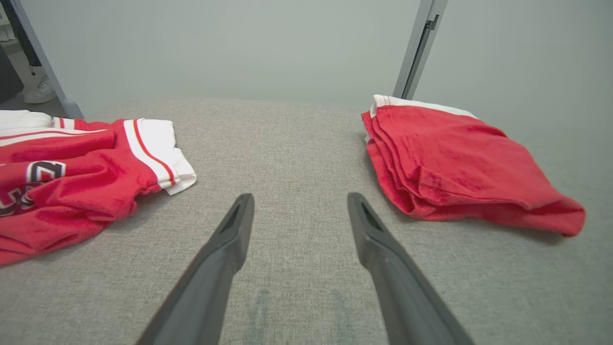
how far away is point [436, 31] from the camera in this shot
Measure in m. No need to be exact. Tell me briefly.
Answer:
The depth of point [436, 31] is 0.60 metres.
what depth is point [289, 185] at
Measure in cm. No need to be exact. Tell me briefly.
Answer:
Measured from the camera, point [289, 185] is 22 centimetres away.
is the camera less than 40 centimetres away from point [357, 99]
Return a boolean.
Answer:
False
